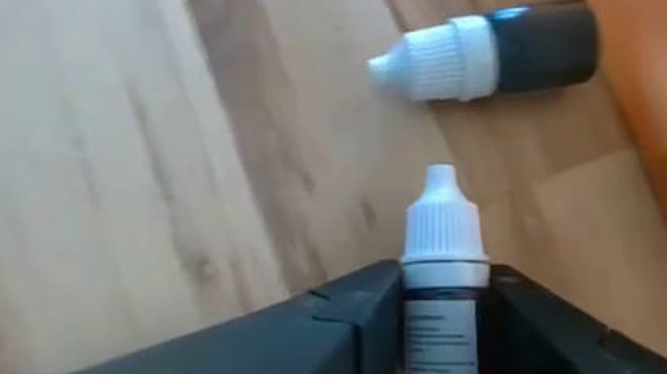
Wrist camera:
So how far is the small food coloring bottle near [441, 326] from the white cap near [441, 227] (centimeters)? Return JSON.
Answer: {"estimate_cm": 1.8}
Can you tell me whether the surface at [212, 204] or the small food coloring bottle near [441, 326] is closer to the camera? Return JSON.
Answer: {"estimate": "small food coloring bottle near [441, 326]"}
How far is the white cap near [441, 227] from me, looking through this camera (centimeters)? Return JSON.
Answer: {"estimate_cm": 9.4}
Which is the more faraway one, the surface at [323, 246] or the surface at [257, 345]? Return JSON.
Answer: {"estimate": "surface at [323, 246]"}
